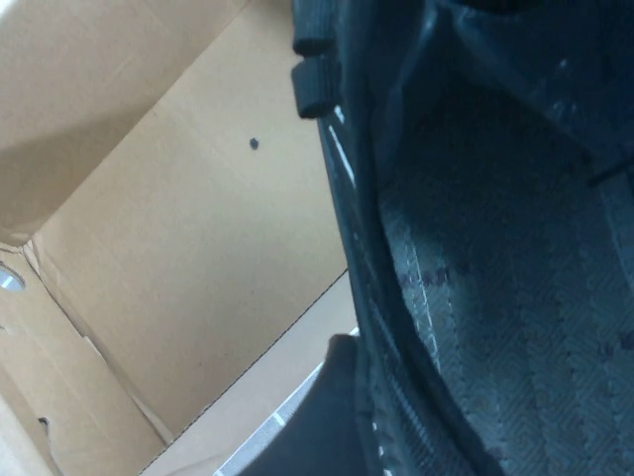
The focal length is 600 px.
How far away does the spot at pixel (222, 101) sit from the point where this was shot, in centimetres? Around 40.0 centimetres.
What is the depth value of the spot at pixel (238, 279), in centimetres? About 37.6 centimetres from the camera.
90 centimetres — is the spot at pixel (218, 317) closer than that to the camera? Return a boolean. True
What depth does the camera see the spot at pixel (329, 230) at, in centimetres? 36.5 centimetres.
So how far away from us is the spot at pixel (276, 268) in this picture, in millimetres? About 370 millimetres.
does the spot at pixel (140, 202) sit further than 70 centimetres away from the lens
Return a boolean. False
